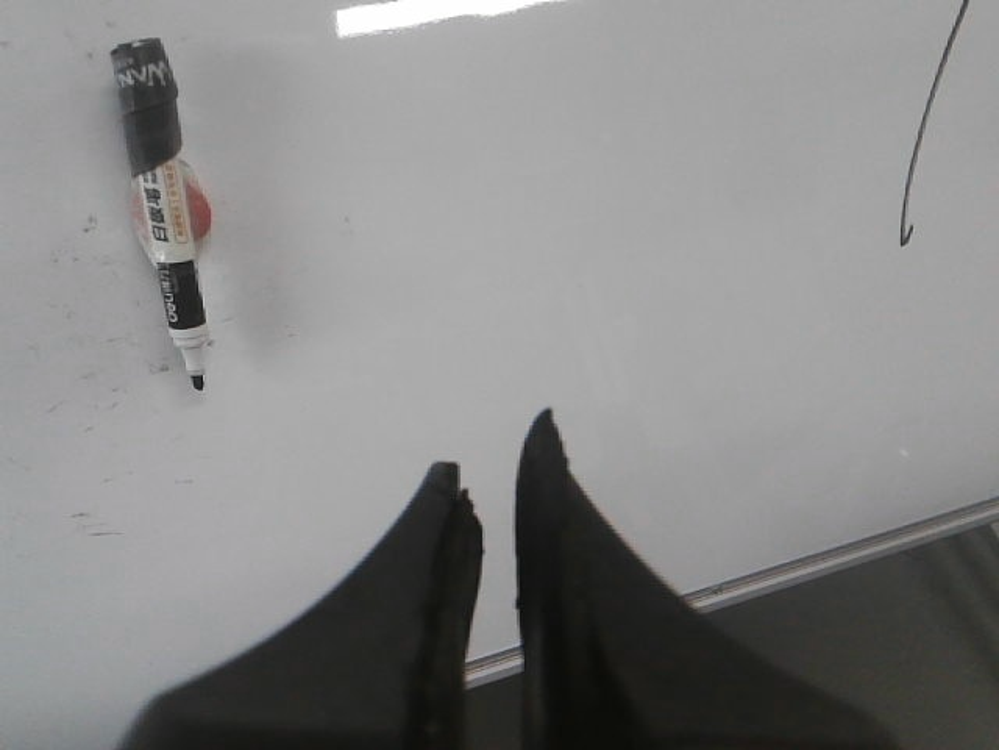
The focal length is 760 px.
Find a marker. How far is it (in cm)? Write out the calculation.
Pixel: (147, 86)
Opposite edges: (139, 41), (194, 387)
Apparent size = √((194 − 139)² + (387 − 41)²) = 350 px
True size ≈ 13.6 cm
Distance = focal length × true size ÷ apparent size = 760 × 13.6 ÷ 350 = 29.5 cm
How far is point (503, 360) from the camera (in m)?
0.380
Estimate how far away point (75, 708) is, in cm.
38.6
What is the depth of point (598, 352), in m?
0.391
